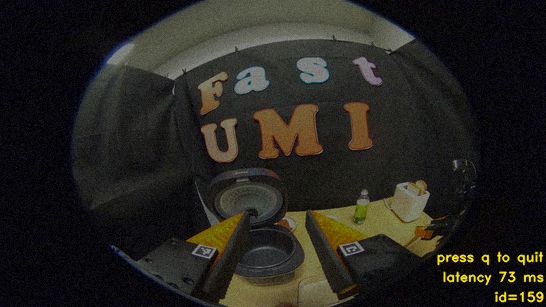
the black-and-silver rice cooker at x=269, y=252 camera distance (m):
0.38
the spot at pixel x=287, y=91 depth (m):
0.70
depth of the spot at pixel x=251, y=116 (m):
0.78
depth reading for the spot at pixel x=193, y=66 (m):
0.86
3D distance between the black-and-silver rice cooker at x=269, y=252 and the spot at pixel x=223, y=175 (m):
0.36
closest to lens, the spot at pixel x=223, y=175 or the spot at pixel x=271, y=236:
spot at pixel x=223, y=175
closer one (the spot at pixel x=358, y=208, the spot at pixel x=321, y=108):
spot at pixel x=358, y=208
